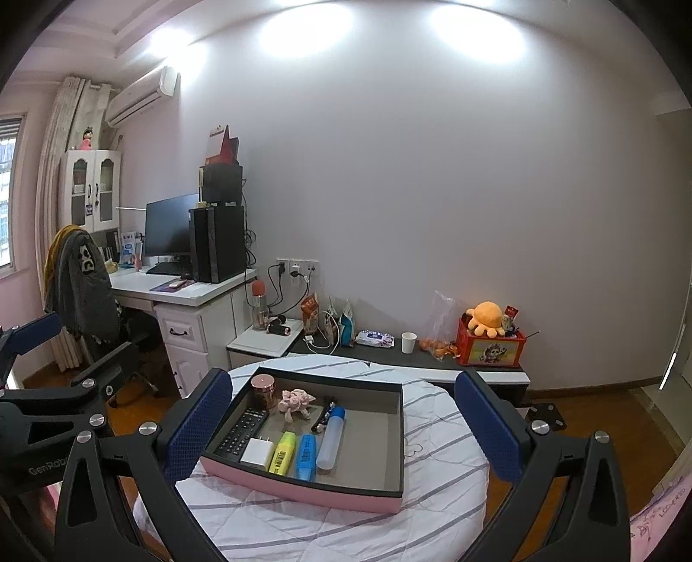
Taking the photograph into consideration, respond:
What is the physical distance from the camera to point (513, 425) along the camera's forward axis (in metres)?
0.07

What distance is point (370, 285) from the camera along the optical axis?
4.474ft

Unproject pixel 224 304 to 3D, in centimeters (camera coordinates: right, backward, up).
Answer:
(-55.5, -118.5, -3.9)

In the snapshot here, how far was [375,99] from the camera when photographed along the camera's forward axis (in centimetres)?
109.4

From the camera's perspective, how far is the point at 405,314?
1.36 meters

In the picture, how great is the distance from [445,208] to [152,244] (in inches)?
69.57

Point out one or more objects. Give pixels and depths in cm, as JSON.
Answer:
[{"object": "pink-sided tray", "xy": [303, 491], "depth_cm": 26.4}, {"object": "blue highlighter", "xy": [306, 463], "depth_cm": 32.4}, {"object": "orange plush", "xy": [491, 335], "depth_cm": 106.8}, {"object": "black clip", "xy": [325, 413], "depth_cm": 43.6}, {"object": "yellow highlighter", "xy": [283, 452], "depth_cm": 34.1}, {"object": "small pink toy", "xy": [295, 402], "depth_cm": 40.8}]

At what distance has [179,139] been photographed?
1350 mm

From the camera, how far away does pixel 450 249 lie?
1228 millimetres

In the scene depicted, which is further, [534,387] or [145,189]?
[145,189]

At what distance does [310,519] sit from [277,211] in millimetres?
1370

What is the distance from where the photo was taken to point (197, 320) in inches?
39.59

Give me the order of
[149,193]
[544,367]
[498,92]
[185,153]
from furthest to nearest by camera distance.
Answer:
[149,193] > [185,153] > [544,367] > [498,92]

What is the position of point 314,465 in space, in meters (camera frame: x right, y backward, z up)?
(-0.039, -0.325, -0.241)

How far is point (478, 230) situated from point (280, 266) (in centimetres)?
105.6

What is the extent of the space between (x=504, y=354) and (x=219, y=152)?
1688mm

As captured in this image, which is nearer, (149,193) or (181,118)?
(181,118)

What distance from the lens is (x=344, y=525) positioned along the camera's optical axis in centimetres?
24.0
